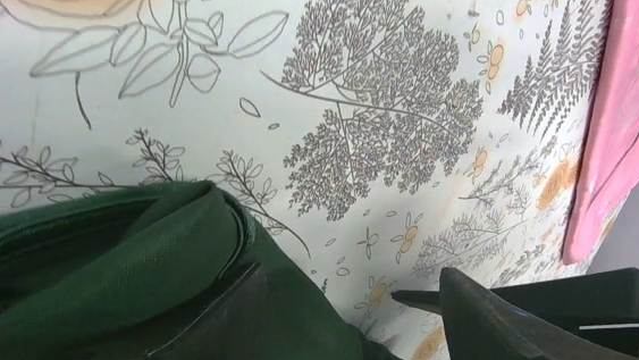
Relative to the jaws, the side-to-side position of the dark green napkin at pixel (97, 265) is five centimetres to the left.
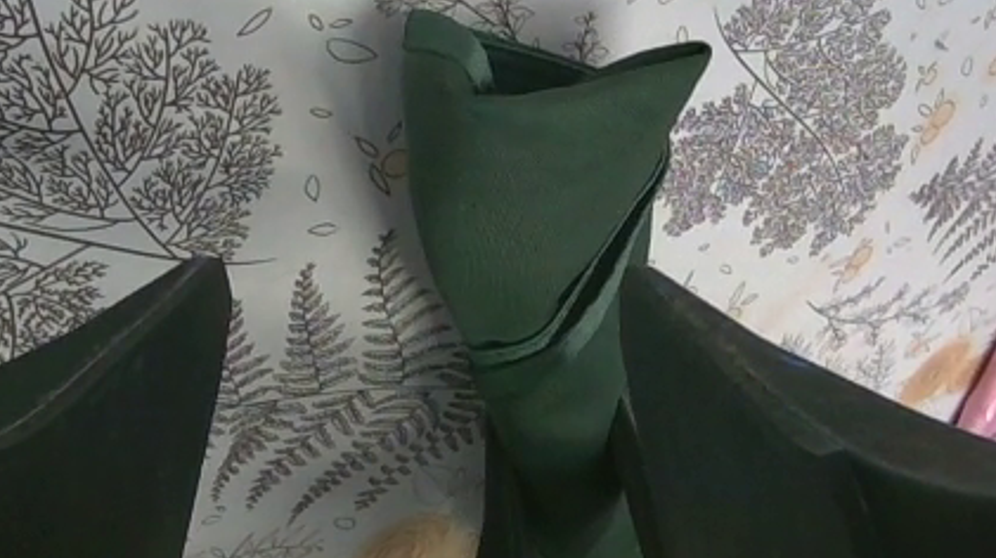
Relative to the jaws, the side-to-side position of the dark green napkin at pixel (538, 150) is two centimetres to the right.
